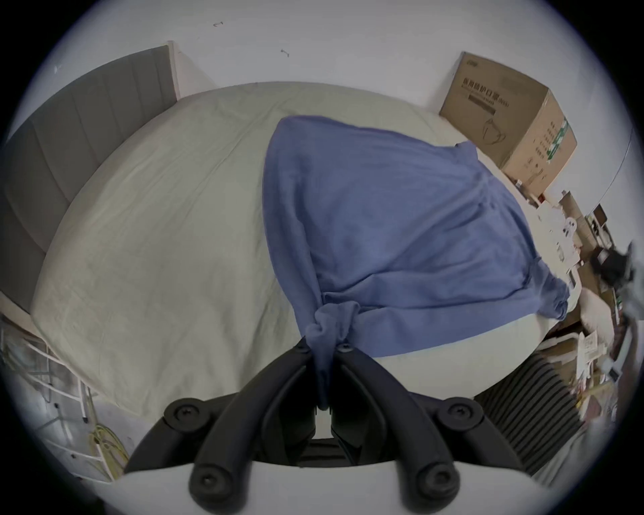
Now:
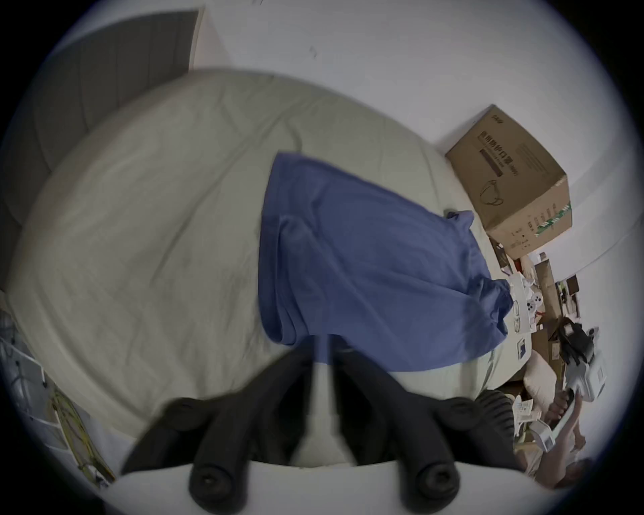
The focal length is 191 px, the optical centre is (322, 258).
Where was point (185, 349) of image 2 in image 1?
[208, 282]
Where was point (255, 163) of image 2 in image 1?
[263, 133]
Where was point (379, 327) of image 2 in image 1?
[425, 235]
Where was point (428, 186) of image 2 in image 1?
[430, 133]
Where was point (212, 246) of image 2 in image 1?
[234, 189]
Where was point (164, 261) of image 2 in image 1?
[188, 210]
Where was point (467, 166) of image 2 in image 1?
[462, 116]
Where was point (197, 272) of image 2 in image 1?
[221, 210]
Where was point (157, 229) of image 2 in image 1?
[179, 192]
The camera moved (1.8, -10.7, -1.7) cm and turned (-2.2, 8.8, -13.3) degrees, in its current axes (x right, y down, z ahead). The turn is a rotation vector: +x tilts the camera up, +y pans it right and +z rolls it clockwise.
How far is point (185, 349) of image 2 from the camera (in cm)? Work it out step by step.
Match in image 1: (208, 282)
Lens distortion: too large to triangulate
Estimated depth ≈ 15.2 cm
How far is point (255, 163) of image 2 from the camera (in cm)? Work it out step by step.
Match in image 1: (263, 133)
Lens distortion: too large to triangulate
Estimated depth ≈ 29.2 cm
